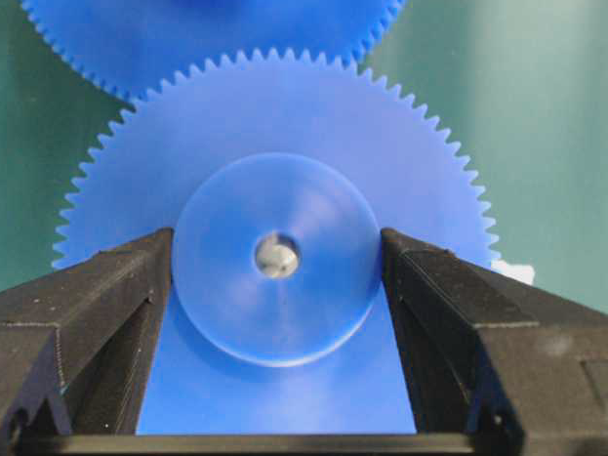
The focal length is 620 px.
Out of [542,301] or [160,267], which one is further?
[160,267]

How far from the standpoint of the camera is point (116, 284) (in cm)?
12.3

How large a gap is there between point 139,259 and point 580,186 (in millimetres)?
201

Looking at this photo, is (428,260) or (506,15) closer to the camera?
(428,260)

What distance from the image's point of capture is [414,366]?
5.56 inches

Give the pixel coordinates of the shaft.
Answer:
(276, 255)

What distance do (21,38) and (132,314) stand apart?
176 mm

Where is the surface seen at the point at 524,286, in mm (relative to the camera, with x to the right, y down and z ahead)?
(42, 11, 119)

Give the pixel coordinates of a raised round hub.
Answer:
(226, 285)

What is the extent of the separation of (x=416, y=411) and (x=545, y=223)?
15.4 cm

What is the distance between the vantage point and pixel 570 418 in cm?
7.9

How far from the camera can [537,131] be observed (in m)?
0.262

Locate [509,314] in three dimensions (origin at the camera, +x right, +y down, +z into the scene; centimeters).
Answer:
(3.4, 1.4, 10.3)

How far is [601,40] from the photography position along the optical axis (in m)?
0.259

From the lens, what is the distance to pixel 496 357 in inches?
3.71

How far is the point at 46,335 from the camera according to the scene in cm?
9.2

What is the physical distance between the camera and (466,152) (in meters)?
0.263

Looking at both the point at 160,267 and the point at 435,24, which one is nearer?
the point at 160,267

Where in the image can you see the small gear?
(284, 119)

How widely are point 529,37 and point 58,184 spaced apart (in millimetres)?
209
